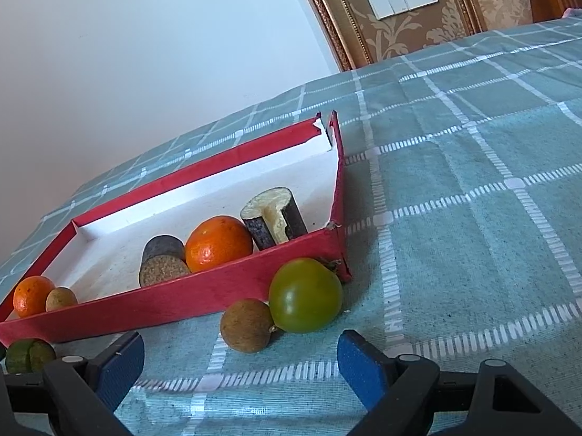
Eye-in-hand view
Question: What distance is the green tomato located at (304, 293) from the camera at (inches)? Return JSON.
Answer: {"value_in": 6.6}

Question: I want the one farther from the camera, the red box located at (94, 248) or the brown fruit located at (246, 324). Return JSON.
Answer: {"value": "red box"}

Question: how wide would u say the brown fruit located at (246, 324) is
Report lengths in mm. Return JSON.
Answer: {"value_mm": 25}

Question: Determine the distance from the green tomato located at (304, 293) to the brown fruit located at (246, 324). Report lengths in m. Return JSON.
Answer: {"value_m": 0.032}

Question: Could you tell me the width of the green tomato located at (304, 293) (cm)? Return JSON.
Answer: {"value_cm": 3.3}

